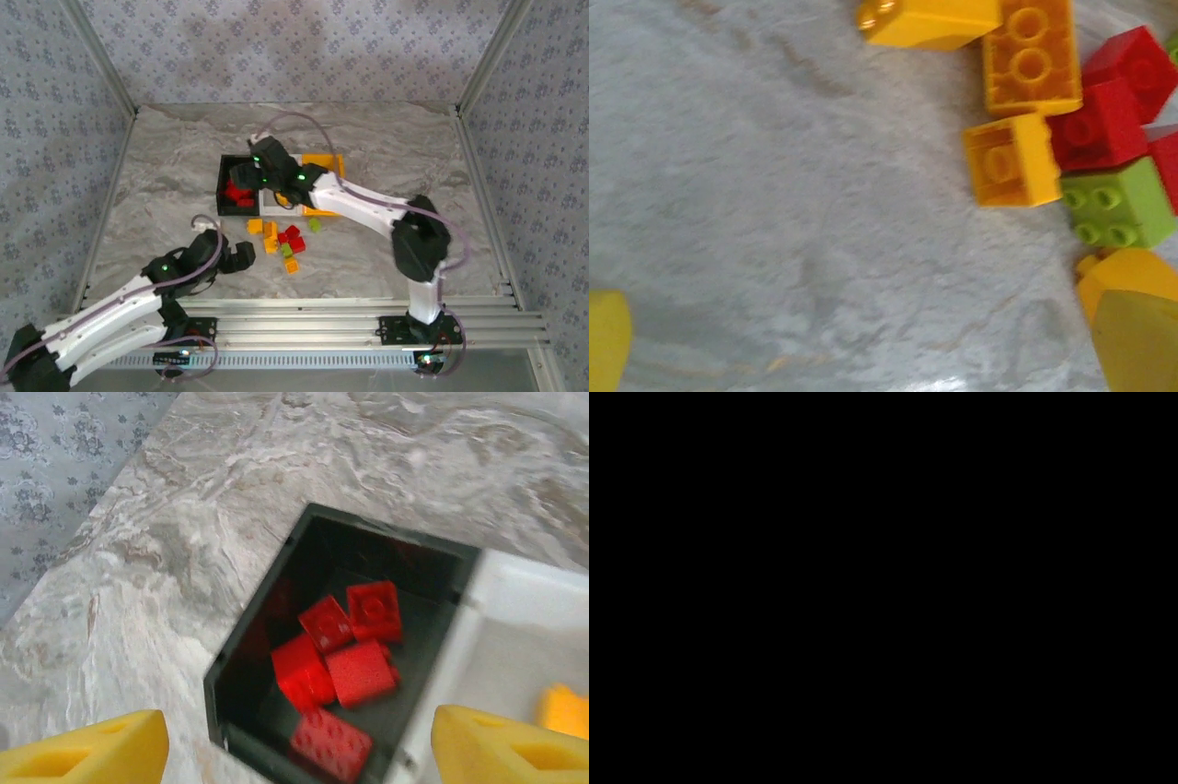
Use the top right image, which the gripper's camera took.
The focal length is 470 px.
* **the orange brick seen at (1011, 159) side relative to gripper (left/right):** Right.
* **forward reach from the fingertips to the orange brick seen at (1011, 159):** 0.08m.
